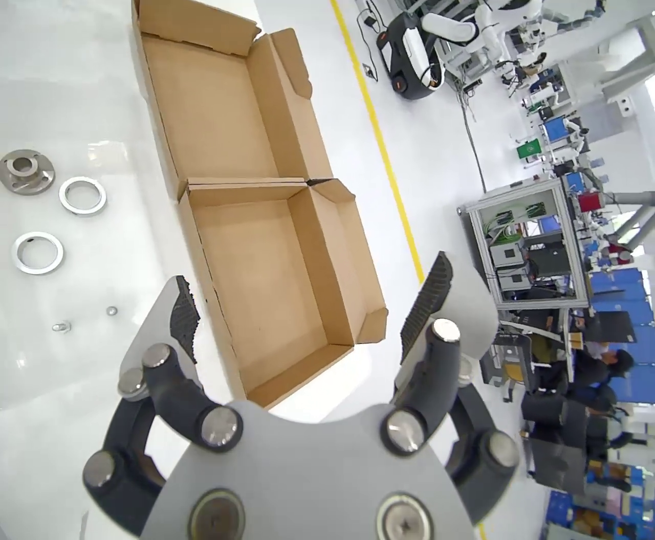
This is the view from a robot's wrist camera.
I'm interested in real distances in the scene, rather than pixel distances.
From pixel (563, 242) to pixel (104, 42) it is 3.5 m.
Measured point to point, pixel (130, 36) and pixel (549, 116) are 7.7 m apart.
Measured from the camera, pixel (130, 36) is 0.4 m away.
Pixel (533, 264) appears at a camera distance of 2.6 m.
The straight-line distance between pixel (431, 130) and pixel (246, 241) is 2.9 m.
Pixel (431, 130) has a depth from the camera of 2.6 m.
